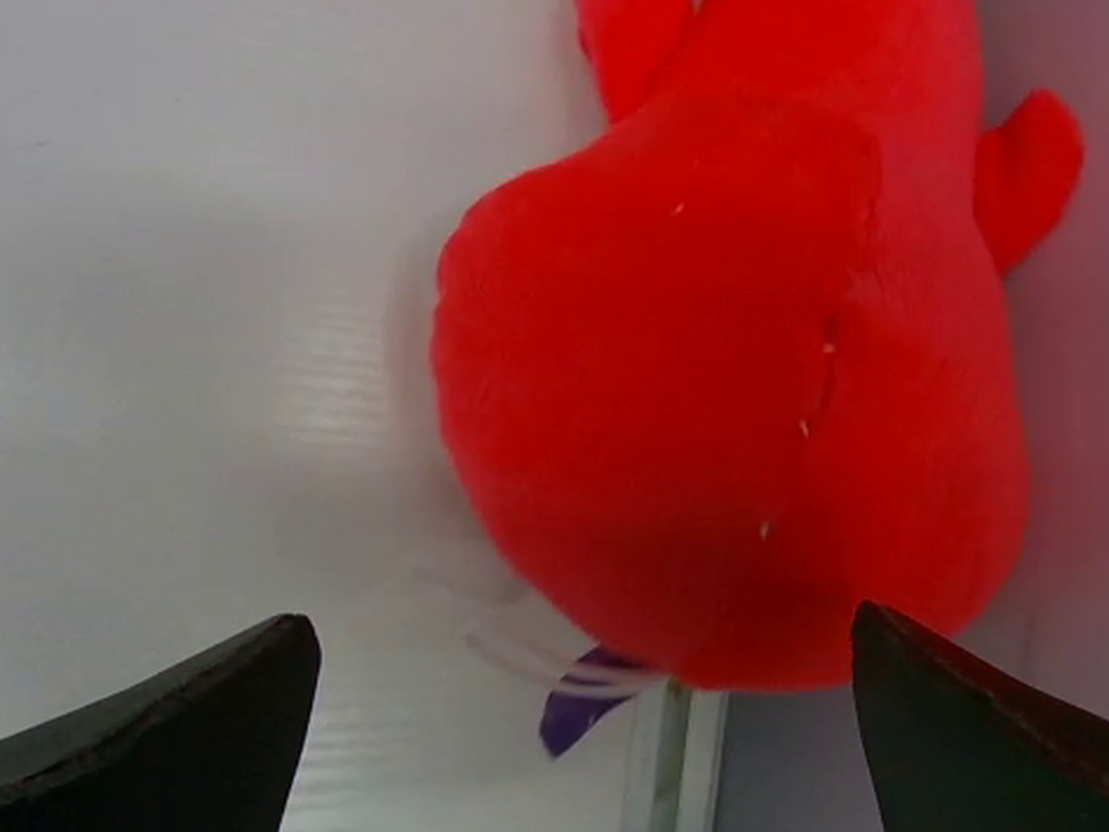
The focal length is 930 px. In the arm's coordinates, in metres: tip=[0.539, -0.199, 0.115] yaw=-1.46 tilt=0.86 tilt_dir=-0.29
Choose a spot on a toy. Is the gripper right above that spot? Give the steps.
Toy: pixel (720, 349)
Going straight down, the gripper lands at: (448, 556)
Error right in the image ~ 0.023 m
Error up in the image ~ 0.045 m
Image right, in the arm's axes = (cos(yaw), sin(yaw)) = (cos(-1.46), sin(-1.46)) = (0.111, -0.994)
Image up, in the arm's axes = (-sin(yaw), cos(yaw)) = (0.994, 0.111)
Move = error right * image right + error up * image up = 0.023 * (0.111, -0.994) + 0.045 * (0.994, 0.111) = (0.047, -0.018) m
New position = tip + move = (0.539, -0.199) + (0.047, -0.018) = (0.586, -0.217) m
Distance to move = sqrt(0.047**2 + (-0.018)**2) = 0.050 m
Lined up (within 0.02 m)? 0.050 >= 0.02, so no
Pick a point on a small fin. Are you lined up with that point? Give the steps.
Small fin: pixel (637, 8)
Going straight down, the gripper lands at: (448, 556)
Error right in the image ~ 0.037 m
Error up in the image ~ 0.122 m
Image right, in the arm's axes = (cos(yaw), sin(yaw)) = (cos(-1.46), sin(-1.46)) = (0.111, -0.994)
Image up, in the arm's axes = (-sin(yaw), cos(yaw)) = (0.994, 0.111)
Move = error right * image right + error up * image up = 0.037 * (0.111, -0.994) + 0.122 * (0.994, 0.111) = (0.125, -0.023) m
New position = tip + move = (0.539, -0.199) + (0.125, -0.023) = (0.664, -0.222) m
Distance to move = sqrt(0.125**2 + (-0.023)**2) = 0.127 m
Lined up (within 0.02 m)? 0.127 >= 0.02, so no
